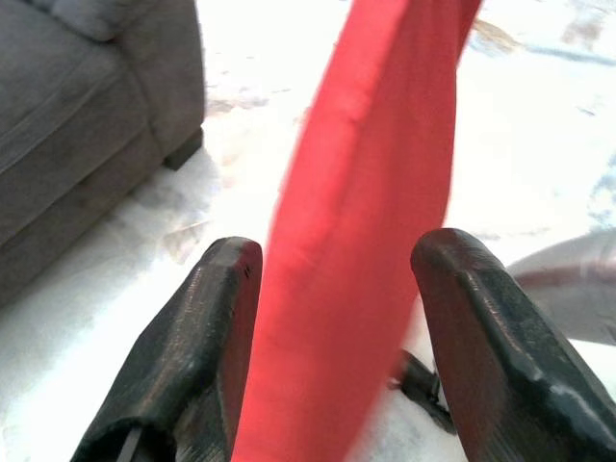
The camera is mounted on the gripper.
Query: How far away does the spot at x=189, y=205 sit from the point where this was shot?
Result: Approximately 0.975 metres
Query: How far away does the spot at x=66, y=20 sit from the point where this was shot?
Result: Approximately 0.623 metres
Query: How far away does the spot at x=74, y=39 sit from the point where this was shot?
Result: Approximately 0.635 metres
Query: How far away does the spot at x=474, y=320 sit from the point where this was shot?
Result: Approximately 0.066 metres
